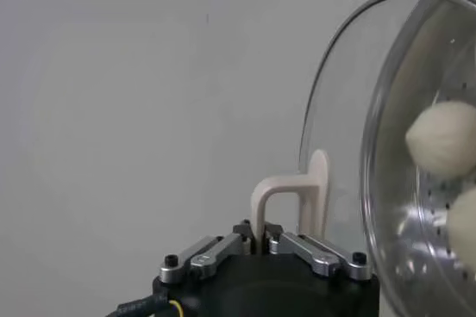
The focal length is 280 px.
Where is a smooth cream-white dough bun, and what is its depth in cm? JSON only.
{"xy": [447, 132], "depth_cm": 27.1}
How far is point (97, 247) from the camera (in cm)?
58.0
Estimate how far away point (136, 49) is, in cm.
49.4
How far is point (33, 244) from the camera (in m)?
0.590
